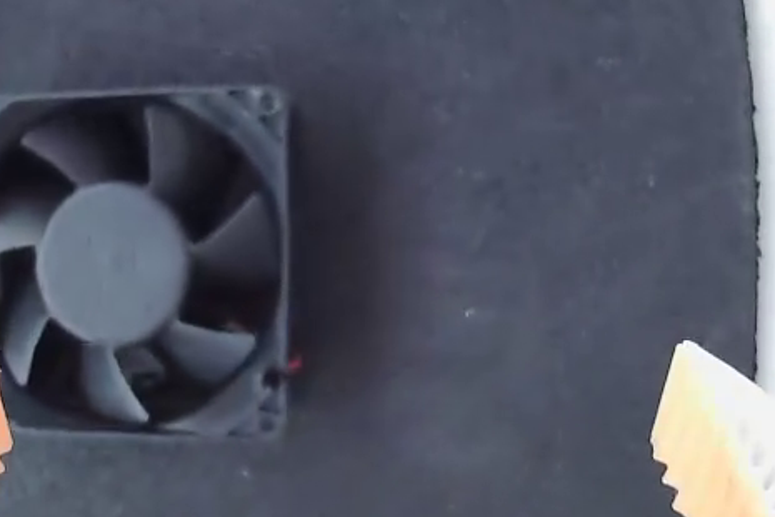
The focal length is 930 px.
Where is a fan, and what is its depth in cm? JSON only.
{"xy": [120, 272], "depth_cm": 23.7}
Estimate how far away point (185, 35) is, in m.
0.27
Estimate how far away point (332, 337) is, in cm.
26.9
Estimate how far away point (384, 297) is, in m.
0.27
